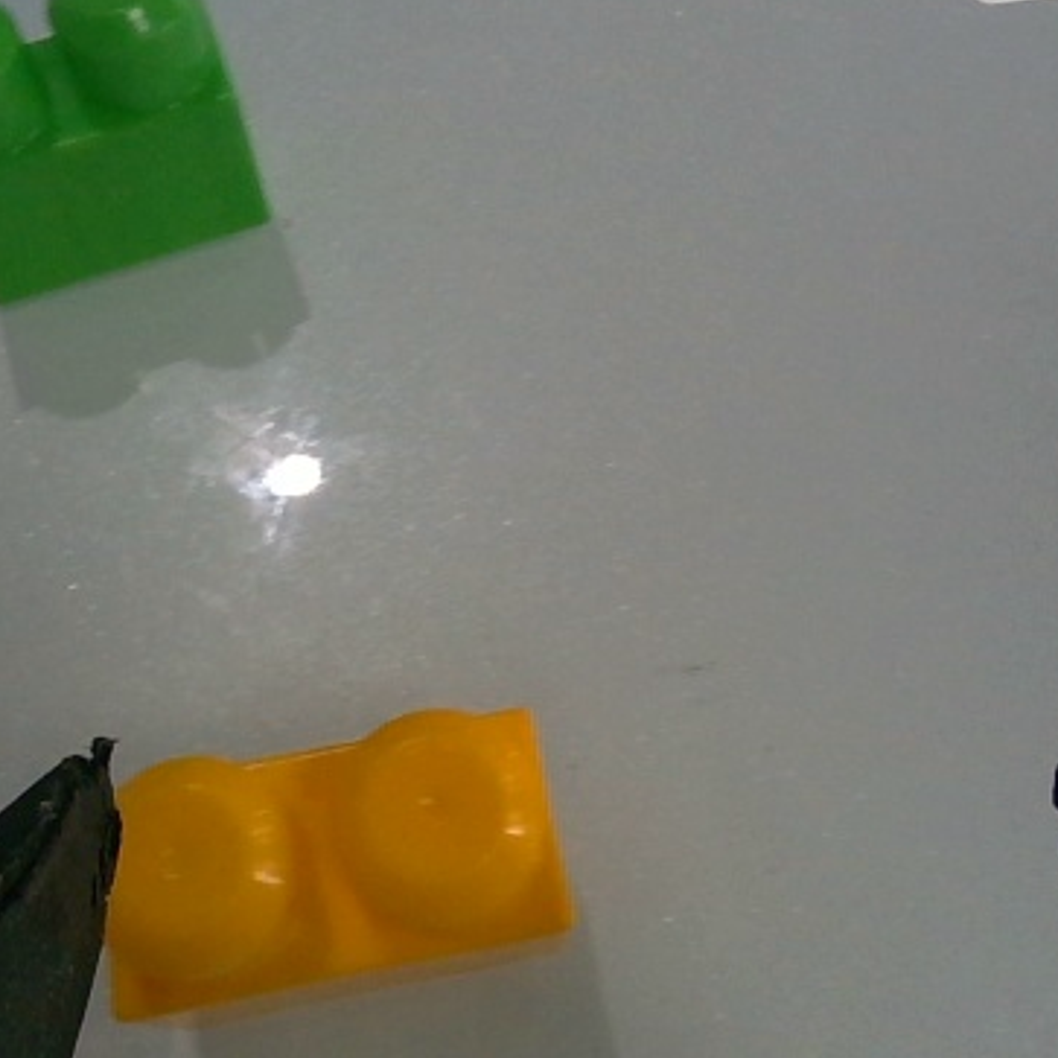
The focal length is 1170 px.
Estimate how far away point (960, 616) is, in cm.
21.5
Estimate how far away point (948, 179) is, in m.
0.261
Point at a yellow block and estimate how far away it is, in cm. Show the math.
Position in the image: (339, 864)
Opposite edges: (304, 752), (348, 978)
Span in the image = √((348 − 304)² + (978 − 752)²) = 230 px
Physical span ≈ 2.9 cm
Distance = focal length × physical span ÷ span in the image = 1170 × 2.9 ÷ 230 = 14.8 cm
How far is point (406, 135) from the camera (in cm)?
27.1
